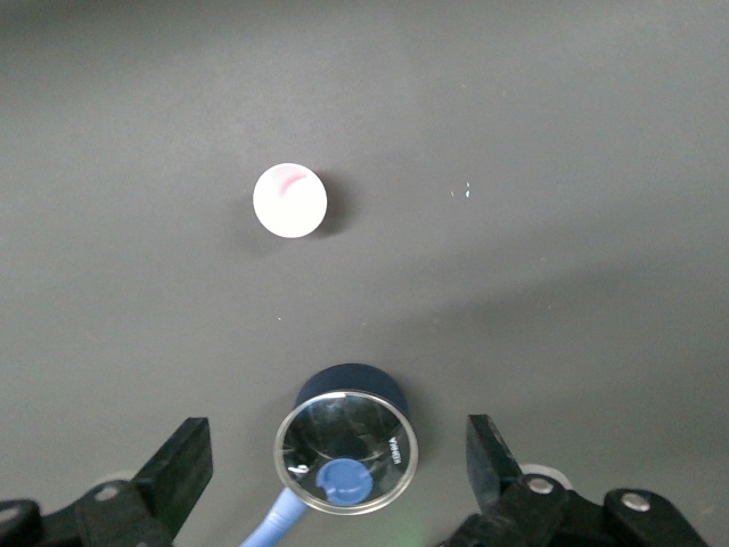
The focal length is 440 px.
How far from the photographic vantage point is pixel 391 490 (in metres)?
0.542

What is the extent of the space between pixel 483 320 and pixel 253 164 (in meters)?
0.352

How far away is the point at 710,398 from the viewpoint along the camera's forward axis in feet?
1.985

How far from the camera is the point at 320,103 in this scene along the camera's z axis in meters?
0.516

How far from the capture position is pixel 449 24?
0.493 m

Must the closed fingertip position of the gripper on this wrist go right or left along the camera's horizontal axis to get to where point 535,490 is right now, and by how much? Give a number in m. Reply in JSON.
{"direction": "right", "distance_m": 0.050}

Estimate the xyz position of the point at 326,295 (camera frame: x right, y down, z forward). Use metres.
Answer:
(-0.054, 0.023, 0.575)

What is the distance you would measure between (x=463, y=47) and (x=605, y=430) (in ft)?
1.779

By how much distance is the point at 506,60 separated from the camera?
50.2 centimetres

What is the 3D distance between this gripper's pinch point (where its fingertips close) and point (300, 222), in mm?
349

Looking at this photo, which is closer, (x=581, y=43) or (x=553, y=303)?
(x=581, y=43)

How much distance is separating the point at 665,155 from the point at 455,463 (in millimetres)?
488

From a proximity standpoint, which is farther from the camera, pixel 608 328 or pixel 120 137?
pixel 608 328

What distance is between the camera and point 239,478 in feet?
2.116

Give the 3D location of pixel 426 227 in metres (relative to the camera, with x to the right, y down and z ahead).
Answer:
(0.073, -0.063, 0.551)

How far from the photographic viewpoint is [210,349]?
1.950 ft

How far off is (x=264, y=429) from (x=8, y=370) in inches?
14.22

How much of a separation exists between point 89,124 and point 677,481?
0.926m

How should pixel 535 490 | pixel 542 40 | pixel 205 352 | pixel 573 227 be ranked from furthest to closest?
pixel 205 352 → pixel 573 227 → pixel 542 40 → pixel 535 490

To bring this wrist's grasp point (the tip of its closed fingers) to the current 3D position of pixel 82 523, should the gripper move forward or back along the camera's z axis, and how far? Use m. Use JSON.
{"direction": "back", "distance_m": 0.068}

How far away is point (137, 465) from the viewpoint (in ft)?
2.104

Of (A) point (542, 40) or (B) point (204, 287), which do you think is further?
(B) point (204, 287)

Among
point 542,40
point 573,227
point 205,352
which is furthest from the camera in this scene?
point 205,352

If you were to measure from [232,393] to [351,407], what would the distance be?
0.581ft

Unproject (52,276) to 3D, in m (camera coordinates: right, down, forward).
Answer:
(-0.411, -0.003, 0.571)

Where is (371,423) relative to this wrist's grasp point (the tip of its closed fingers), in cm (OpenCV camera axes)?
(1.5, 12.4, 40.2)

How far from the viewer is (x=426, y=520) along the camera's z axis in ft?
2.164
